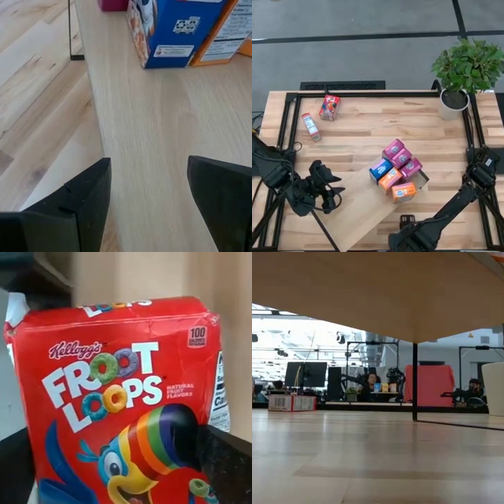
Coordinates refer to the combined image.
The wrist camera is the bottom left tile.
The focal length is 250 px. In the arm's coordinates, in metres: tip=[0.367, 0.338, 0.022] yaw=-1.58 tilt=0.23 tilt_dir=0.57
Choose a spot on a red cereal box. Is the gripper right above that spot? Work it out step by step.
Red cereal box: at (129, 406)
Spot straight below the gripper: (122, 436)
Gap right in the picture ≈ 0.003 m
Gap up in the picture ≈ 0.017 m
Picture right, in the arm's axes = (cos(yaw), sin(yaw)) = (cos(-1.58), sin(-1.58)) = (-0.009, -1.000)
Picture up, in the arm's axes = (-sin(yaw), cos(yaw)) = (1.000, -0.009)
Move = gap right × picture right + gap up × picture up = 0.003 × (-0.009, -1.000) + 0.017 × (1.000, -0.009) = (0.017, -0.003) m
New position = tip + move = (0.367, 0.338) + (0.017, -0.003) = (0.384, 0.335) m
Distance to move = √(0.017² + (-0.003)²) = 0.017 m
Lined up (within 0.02 m)? 0.017 < 0.02, so yes
